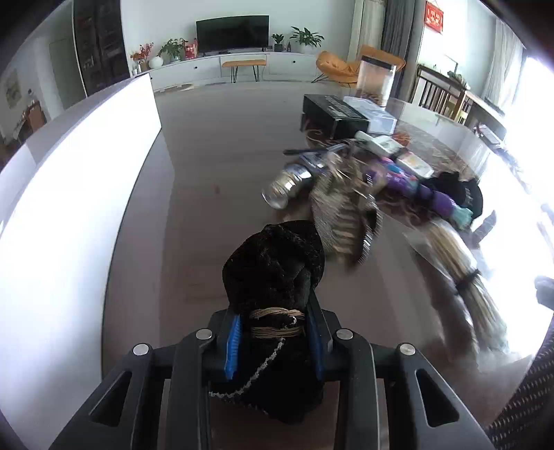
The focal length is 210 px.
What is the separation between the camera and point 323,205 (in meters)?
0.153

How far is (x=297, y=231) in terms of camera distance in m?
0.119

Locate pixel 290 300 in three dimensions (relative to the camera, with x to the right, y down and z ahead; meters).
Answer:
(0.009, 0.028, 0.096)

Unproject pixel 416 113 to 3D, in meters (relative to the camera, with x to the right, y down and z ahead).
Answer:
(0.420, -0.367, 0.426)

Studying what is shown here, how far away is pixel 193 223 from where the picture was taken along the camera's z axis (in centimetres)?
17.0

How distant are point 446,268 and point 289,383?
16.5 cm

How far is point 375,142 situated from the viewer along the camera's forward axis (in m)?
0.230

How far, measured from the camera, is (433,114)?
18.85 inches

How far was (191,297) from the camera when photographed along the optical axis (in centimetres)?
13.4

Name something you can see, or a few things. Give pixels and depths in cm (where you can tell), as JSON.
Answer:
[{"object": "white panel", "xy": [69, 194]}, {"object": "silver flashlight", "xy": [286, 185], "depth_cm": 16.2}, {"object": "clear lidded box", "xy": [372, 111]}, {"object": "black box", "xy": [334, 113], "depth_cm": 23.7}, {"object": "sequined bow", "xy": [341, 222], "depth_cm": 14.9}, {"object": "black fuzzy glove", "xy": [274, 267], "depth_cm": 10.4}]

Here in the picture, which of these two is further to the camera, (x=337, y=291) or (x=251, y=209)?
(x=251, y=209)

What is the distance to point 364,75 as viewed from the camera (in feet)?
1.159

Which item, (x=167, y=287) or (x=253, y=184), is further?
(x=253, y=184)

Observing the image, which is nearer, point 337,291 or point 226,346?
point 226,346

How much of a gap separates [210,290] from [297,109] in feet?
1.084

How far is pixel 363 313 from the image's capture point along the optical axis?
130mm

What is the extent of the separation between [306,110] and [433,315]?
0.326 meters

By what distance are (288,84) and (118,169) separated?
0.466m
